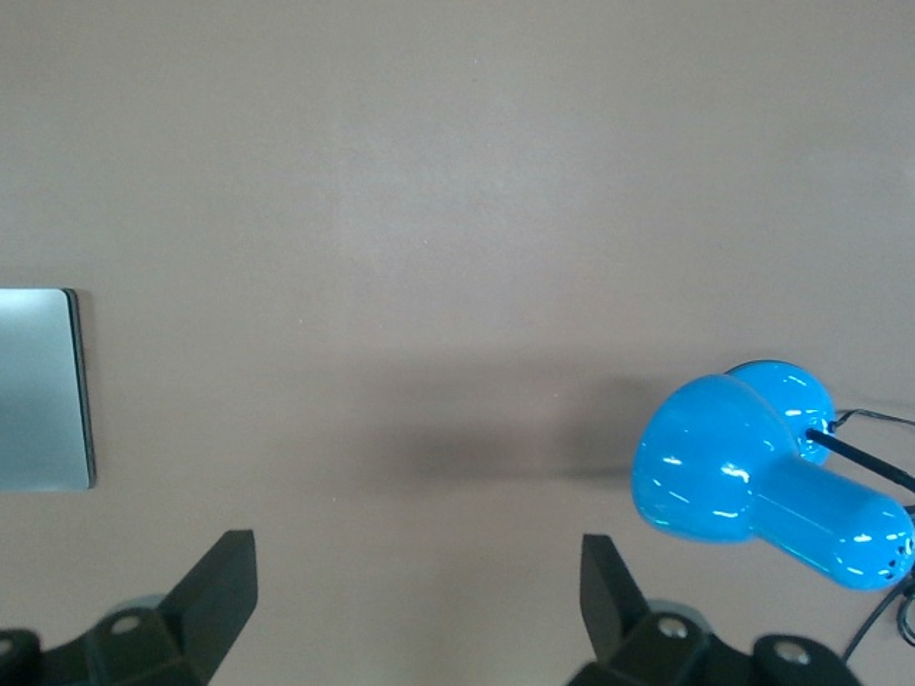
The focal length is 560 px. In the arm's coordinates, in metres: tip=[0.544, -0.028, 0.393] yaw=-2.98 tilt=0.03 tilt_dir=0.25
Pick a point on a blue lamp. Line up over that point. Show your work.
Blue lamp: pixel (729, 470)
Going straight down, the gripper lands at: (457, 357)
Gap right in the picture ≈ 0.166 m
Gap up in the picture ≈ -0.037 m
Picture right, in the arm's axes = (cos(yaw), sin(yaw)) = (cos(-2.98), sin(-2.98)) = (-0.987, -0.161)
Picture up, in the arm's axes = (-sin(yaw), cos(yaw)) = (0.161, -0.987)
Move = gap right · picture right + gap up · picture up = 0.166 · (-0.987, -0.161) + (-0.037) · (0.161, -0.987) = (-0.170, 0.010) m
Target = tip + move = (0.544, -0.028) + (-0.170, 0.010) = (0.374, -0.018) m
Distance to move = √((-0.170)² + 0.010²) = 0.170 m
Already lined up (within 0.02 m)? 0.170 ≥ 0.02, so no
